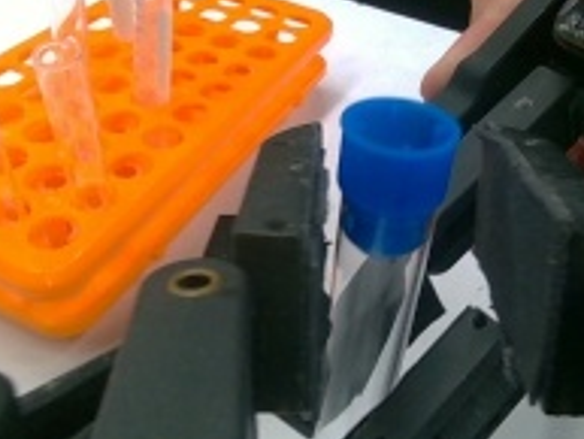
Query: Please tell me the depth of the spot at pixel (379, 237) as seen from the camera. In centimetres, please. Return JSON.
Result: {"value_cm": 8.9}
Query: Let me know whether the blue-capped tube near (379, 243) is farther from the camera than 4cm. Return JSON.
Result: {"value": true}
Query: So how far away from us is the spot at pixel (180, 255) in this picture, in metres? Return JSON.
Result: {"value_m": 0.304}
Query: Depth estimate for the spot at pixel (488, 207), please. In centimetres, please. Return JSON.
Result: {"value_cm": 9.6}
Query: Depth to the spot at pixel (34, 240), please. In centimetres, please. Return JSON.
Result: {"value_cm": 24.5}
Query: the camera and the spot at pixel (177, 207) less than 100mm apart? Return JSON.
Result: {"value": false}
